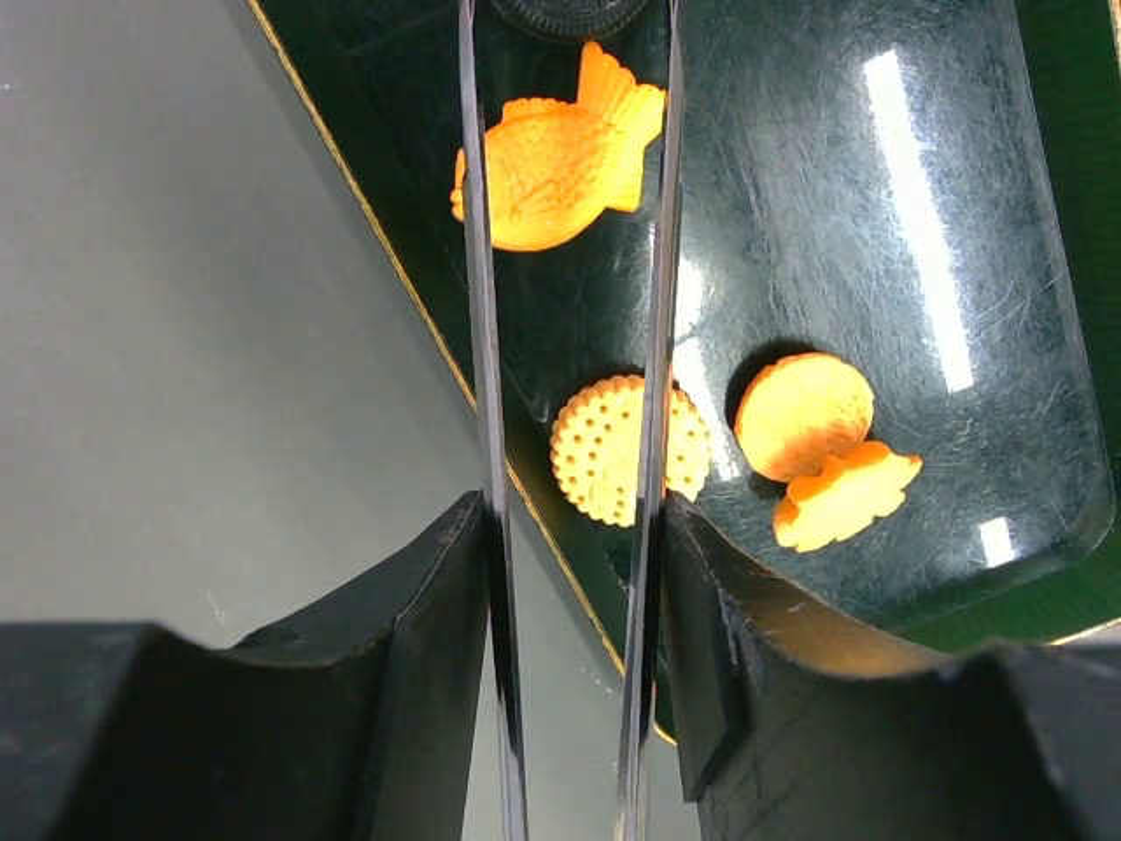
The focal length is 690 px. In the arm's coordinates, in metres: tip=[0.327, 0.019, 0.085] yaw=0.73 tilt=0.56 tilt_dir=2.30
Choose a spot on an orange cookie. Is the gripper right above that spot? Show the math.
Orange cookie: at (803, 412)
Where the gripper would land: (576, 430)
Gap right in the image: about 0.066 m
Gap up in the image: about 0.004 m
Image right, in the arm's axes = (cos(yaw), sin(yaw)) = (cos(0.73), sin(0.73)) = (0.745, 0.667)
Image up, in the arm's axes = (-sin(yaw), cos(yaw)) = (-0.667, 0.745)
Move = gap right * image right + gap up * image up = 0.066 * (0.745, 0.667) + 0.004 * (-0.667, 0.745) = (0.047, 0.047) m
New position = tip + move = (0.327, 0.019) + (0.047, 0.047) = (0.374, 0.066) m
Length of the move = sqrt(0.047^2 + 0.047^2) = 0.066 m
Lined up (within 0.02 m)? 0.066 >= 0.02, so no
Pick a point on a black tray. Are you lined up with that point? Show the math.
Black tray: at (792, 258)
Where the gripper would land: (576, 430)
Gap right in the image: about 0.062 m
Gap up in the image: about 0.048 m
Image right, in the arm's axes = (cos(yaw), sin(yaw)) = (cos(0.73), sin(0.73)) = (0.745, 0.667)
Image up, in the arm's axes = (-sin(yaw), cos(yaw)) = (-0.667, 0.745)
Move = gap right * image right + gap up * image up = 0.062 * (0.745, 0.667) + 0.048 * (-0.667, 0.745) = (0.014, 0.077) m
New position = tip + move = (0.327, 0.019) + (0.014, 0.077) = (0.341, 0.096) m
Length of the move = sqrt(0.014^2 + 0.077^2) = 0.078 m
Lined up (within 0.02 m)? 0.078 >= 0.02, so no
